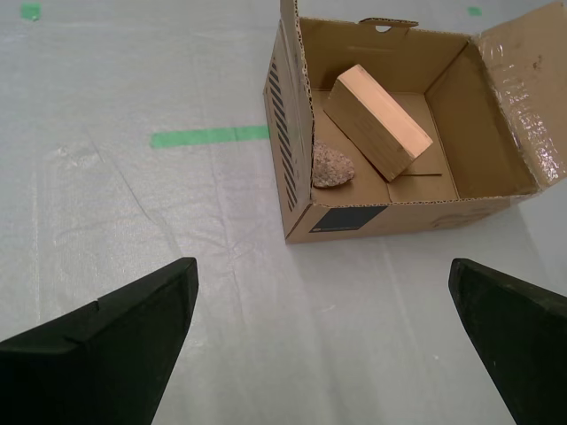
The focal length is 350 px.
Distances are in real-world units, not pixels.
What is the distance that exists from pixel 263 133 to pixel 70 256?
0.779ft

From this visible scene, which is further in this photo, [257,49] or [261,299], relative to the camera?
[257,49]

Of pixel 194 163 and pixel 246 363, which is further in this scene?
pixel 194 163

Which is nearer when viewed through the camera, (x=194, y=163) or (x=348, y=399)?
(x=348, y=399)

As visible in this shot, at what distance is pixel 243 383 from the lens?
0.32m

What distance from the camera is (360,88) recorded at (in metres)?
0.38

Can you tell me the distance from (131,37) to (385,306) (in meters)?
0.43

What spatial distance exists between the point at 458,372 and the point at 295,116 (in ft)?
1.01

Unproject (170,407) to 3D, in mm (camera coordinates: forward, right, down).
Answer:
(297, -104, 165)

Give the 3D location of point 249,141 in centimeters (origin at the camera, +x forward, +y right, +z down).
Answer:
(40.5, -4.9, -8.7)

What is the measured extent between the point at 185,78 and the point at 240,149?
113 millimetres

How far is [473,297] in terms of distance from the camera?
9.4 cm

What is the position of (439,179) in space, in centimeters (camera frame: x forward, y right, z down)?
(43.9, 18.7, -4.7)

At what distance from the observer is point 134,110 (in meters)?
0.39

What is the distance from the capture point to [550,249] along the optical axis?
1.463 ft

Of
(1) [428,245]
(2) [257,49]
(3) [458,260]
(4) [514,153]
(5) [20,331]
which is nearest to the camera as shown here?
(3) [458,260]

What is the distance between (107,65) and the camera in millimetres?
398

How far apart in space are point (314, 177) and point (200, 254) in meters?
0.14

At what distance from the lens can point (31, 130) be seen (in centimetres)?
35.3

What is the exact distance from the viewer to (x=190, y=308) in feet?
0.33

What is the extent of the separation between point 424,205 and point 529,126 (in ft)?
0.47

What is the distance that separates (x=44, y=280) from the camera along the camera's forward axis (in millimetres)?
311

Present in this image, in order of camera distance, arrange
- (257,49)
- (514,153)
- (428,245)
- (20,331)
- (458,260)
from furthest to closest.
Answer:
1. (257,49)
2. (428,245)
3. (514,153)
4. (20,331)
5. (458,260)
